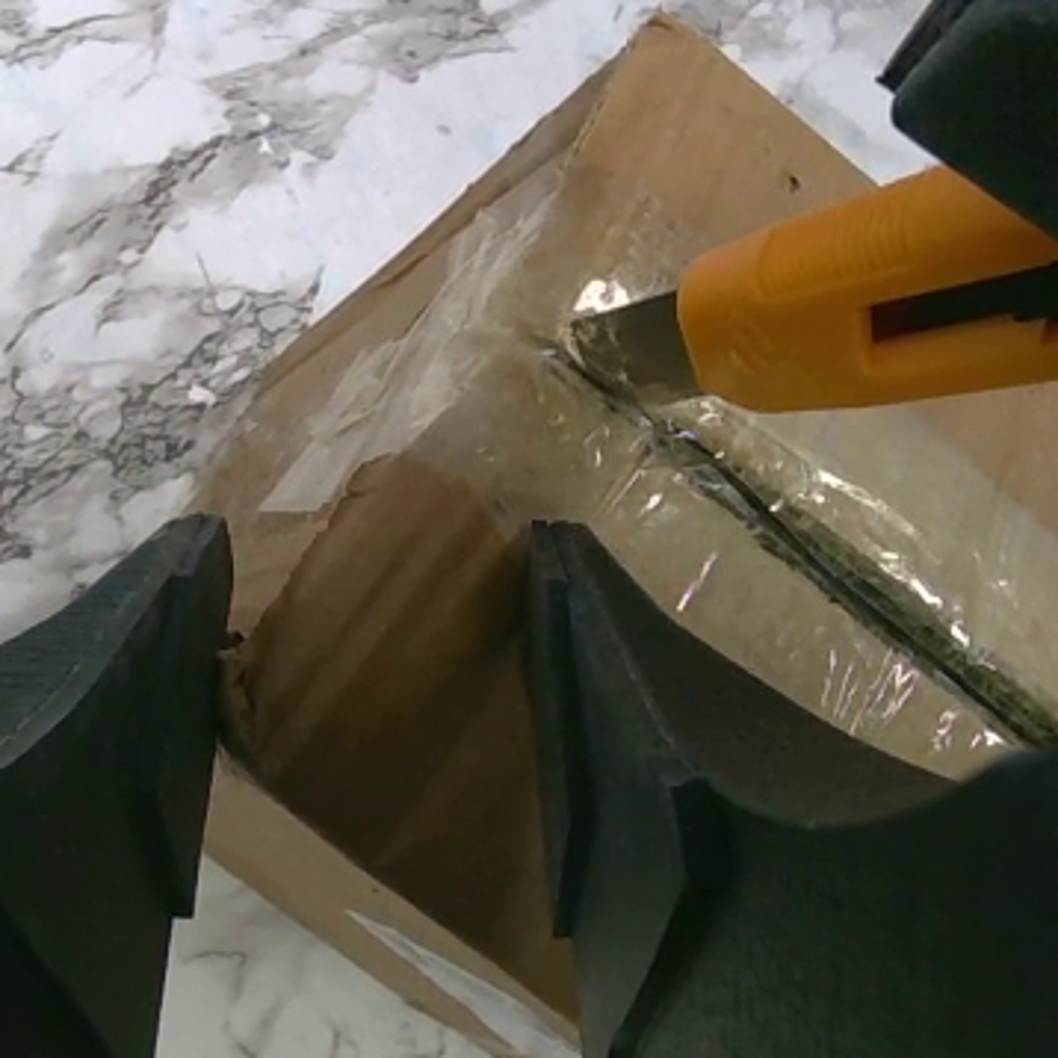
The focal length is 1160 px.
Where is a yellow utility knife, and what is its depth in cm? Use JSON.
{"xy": [861, 285], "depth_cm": 11.7}
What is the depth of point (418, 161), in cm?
39.8
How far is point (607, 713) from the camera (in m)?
0.085
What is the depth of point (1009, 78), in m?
0.074
